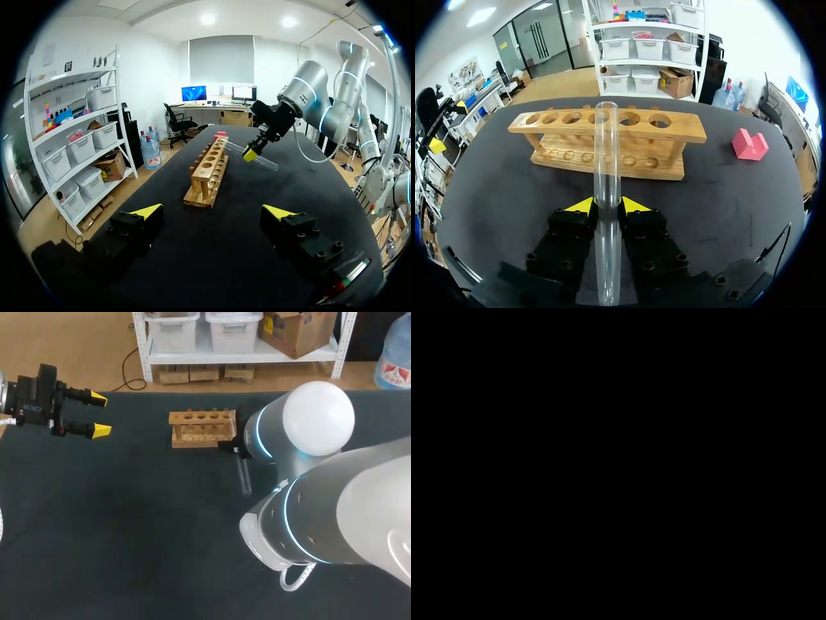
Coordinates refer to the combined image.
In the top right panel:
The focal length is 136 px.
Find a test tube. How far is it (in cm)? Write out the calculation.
Location: (608, 191)
Edges: (594, 203), (619, 203)
Apparent span = 619 - 594 = 25 px
Actual span ≈ 1.8 cm
Depth = focal length × actual span / apparent span = 136 × 1.8 / 25 = 9.8 cm
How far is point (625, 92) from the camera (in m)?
1.466
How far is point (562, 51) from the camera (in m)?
2.551
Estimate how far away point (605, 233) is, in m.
0.085
